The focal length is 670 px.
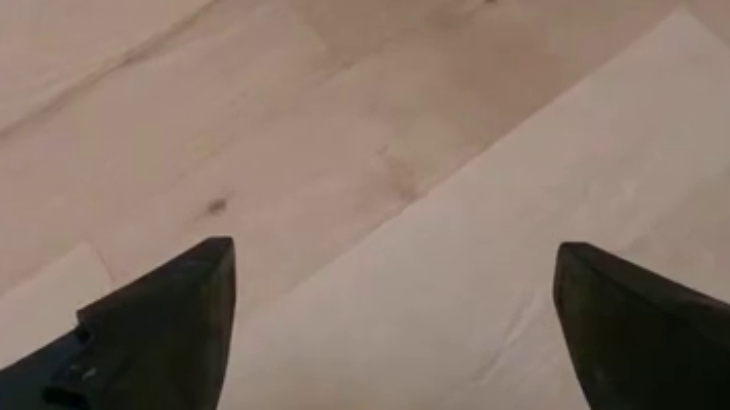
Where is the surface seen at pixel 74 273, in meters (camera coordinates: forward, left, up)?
(0.190, 0.084, -0.020)

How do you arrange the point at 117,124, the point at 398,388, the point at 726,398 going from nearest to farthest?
the point at 726,398, the point at 398,388, the point at 117,124

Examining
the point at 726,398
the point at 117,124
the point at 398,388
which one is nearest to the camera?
the point at 726,398

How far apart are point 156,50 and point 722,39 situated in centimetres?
18.6

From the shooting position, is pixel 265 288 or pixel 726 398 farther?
pixel 265 288

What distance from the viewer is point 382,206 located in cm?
19.9

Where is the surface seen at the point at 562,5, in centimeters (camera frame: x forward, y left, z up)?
(22.2, -6.6, 6.7)

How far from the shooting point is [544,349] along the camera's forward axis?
0.186 m

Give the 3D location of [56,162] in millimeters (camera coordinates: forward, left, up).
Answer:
(201, 96, 13)

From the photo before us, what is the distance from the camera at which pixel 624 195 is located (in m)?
0.201

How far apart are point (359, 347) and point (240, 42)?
10.5 centimetres

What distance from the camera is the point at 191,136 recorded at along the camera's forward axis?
20.4 centimetres

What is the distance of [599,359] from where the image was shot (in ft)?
0.310

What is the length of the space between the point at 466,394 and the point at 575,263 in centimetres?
9.0

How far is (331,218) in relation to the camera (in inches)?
7.76

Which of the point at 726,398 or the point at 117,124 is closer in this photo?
the point at 726,398

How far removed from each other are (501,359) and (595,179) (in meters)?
0.062

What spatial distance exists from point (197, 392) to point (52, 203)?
132mm

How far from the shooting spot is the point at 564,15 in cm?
22.1

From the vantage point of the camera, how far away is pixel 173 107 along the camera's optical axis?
207mm

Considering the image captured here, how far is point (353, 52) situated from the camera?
0.705 ft

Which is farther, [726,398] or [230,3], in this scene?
[230,3]

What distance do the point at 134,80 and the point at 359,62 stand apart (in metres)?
0.073
